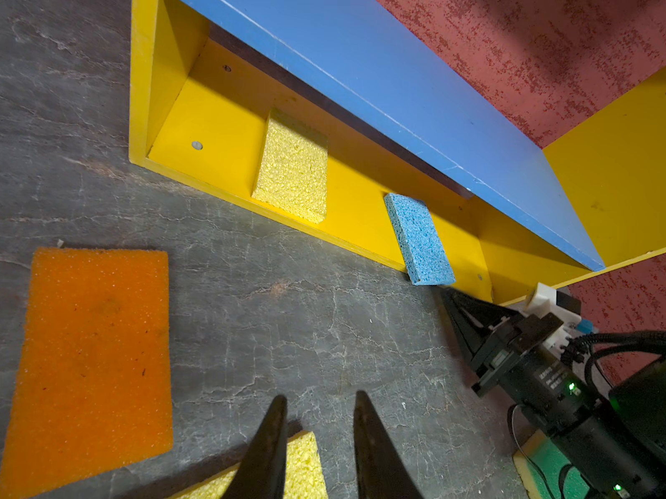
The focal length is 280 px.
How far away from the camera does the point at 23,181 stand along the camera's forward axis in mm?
179

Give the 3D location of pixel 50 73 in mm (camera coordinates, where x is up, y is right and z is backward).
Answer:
(135, -232, -218)

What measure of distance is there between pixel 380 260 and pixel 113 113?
0.977ft

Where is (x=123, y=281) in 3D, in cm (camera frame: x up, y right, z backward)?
(-1.9, -13.2, -17.1)

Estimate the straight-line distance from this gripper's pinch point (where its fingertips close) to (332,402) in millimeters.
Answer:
160

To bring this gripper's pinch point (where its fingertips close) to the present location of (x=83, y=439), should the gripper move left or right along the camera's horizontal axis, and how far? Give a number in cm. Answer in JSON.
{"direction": "left", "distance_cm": 12.0}

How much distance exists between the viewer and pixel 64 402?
135 mm

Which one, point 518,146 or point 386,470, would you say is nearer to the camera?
point 386,470

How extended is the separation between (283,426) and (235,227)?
0.663 feet

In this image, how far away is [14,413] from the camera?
12.5cm

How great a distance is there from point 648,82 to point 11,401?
2.157 ft

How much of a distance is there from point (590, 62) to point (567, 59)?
3.6cm

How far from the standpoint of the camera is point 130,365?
157 mm

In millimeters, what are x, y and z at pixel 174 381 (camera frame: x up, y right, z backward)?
(-82, -105, -182)

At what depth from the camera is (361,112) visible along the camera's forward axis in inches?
7.46

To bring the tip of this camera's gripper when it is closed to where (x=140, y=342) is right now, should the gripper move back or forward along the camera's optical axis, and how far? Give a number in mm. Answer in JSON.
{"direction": "forward", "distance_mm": 68}

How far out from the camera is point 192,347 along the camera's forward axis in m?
0.196

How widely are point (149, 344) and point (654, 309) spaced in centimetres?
89.5

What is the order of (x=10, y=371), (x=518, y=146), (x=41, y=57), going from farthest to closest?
(x=518, y=146), (x=41, y=57), (x=10, y=371)

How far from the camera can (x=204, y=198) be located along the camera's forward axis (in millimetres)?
251

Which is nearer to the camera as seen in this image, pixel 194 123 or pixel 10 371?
pixel 10 371

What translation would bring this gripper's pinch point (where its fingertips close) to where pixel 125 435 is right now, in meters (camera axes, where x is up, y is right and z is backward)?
(-0.042, -0.106, -0.049)

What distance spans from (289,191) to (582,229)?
0.373 metres

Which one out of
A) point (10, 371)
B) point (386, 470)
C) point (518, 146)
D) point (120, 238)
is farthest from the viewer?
point (518, 146)

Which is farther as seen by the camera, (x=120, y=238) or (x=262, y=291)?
(x=262, y=291)

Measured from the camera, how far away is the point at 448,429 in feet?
0.976

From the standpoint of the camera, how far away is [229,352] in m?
0.209
